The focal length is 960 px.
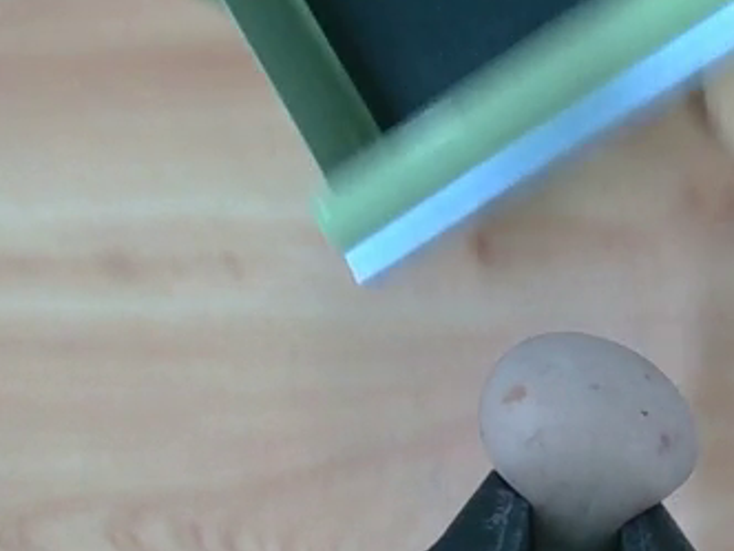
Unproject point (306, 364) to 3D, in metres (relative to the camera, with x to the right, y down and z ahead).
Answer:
(-0.017, 0.026, 0.288)

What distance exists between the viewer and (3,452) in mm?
329

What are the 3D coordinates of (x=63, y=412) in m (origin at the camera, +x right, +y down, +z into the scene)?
(-0.092, 0.044, 0.321)

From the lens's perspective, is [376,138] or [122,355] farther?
[122,355]

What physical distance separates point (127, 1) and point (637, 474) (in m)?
0.25

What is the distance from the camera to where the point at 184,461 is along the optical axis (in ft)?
0.99

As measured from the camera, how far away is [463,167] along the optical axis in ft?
0.66

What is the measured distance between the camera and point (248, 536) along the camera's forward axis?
292mm

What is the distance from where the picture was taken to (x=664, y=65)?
18.8cm

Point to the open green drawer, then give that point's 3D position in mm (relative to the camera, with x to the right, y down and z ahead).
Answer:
[600,78], at (47, -39, 190)

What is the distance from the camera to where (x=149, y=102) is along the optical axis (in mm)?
316

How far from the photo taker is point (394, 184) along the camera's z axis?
20.5 centimetres

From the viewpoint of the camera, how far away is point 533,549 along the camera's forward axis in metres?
0.12

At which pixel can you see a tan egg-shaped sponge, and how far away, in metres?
(589, 423), 0.118 metres

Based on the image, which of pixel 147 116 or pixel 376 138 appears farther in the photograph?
pixel 147 116

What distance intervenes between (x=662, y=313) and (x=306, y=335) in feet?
0.34

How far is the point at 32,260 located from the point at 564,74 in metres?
0.20

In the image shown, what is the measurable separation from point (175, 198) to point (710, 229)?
16.0cm
